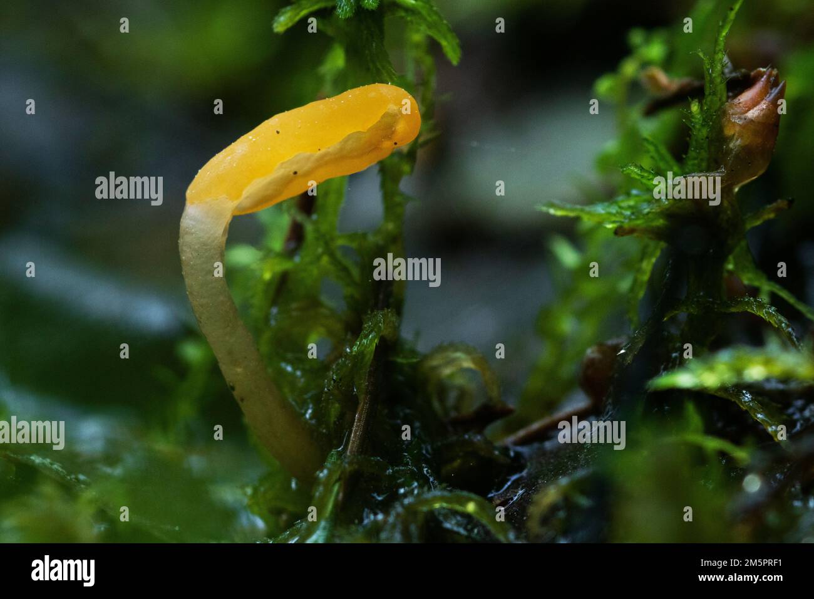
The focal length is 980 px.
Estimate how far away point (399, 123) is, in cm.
5.1
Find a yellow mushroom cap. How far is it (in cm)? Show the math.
Location: (309, 146)
Edges: (186, 197), (416, 104)
Span in pixels = sqrt((416 - 186)**2 + (197 - 104)**2) = 248 px
Physical span ~ 1.3 cm
Depth = focal length * physical span / span in pixels = 980 * 1.3 / 248 = 5.1 cm
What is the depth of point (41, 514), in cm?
4.4
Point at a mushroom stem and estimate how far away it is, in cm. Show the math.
Location: (239, 341)
Edges: (186, 207), (303, 479)
Span in pixels = sqrt((303 - 186)**2 + (479 - 207)**2) = 296 px
Physical span ~ 1.6 cm
Depth = focal length * physical span / span in pixels = 980 * 1.6 / 296 = 5.3 cm
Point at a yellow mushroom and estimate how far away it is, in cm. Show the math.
Location: (260, 188)
Edges: (240, 406), (318, 100)
Span in pixels = sqrt((318 - 240)**2 + (406 - 100)**2) = 316 px
Physical span ~ 1.6 cm
Depth = focal length * physical span / span in pixels = 980 * 1.6 / 316 = 5.0 cm
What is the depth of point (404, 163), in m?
0.060
